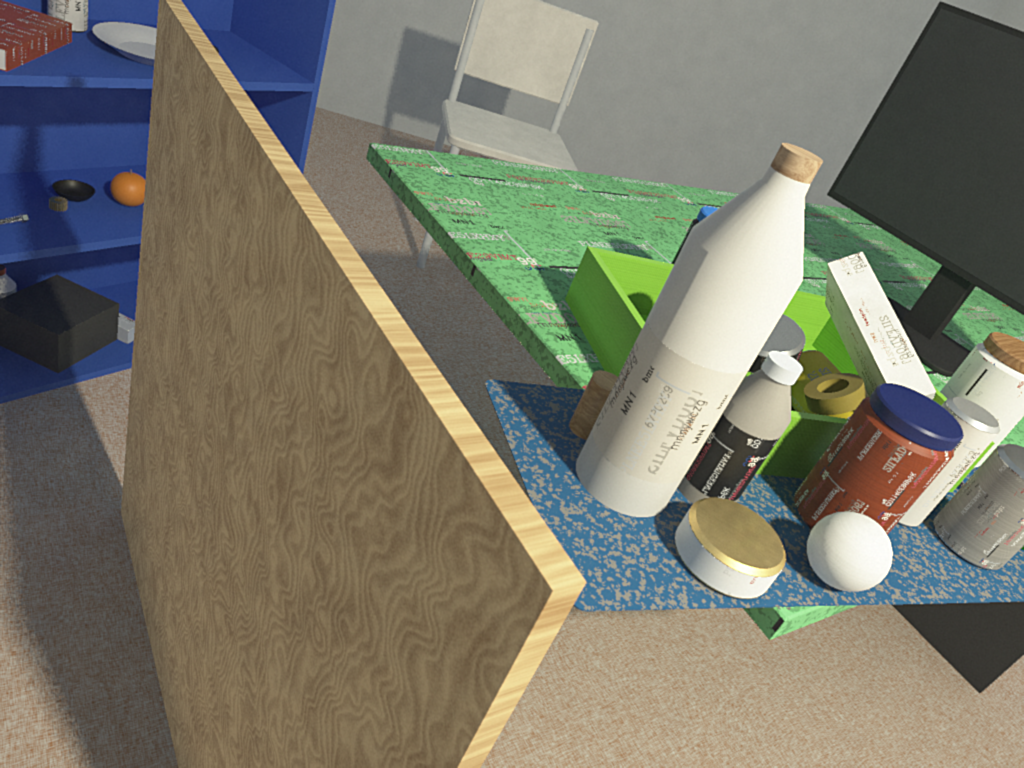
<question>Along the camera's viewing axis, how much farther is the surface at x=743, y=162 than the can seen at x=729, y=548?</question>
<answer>~338.2 centimeters.</answer>
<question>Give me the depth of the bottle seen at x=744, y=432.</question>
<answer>~64.7 centimeters.</answer>
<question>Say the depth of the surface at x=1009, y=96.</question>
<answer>~114.1 centimeters.</answer>
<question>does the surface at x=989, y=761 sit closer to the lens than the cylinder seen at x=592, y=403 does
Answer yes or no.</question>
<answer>No.</answer>
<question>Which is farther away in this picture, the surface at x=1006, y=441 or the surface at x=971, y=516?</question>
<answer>The surface at x=1006, y=441.</answer>
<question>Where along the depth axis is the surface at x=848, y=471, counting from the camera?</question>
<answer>~68.3 centimeters.</answer>
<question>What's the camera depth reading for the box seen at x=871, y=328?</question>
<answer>~80.5 centimeters.</answer>
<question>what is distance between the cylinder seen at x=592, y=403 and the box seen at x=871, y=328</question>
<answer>~32.9 centimeters.</answer>
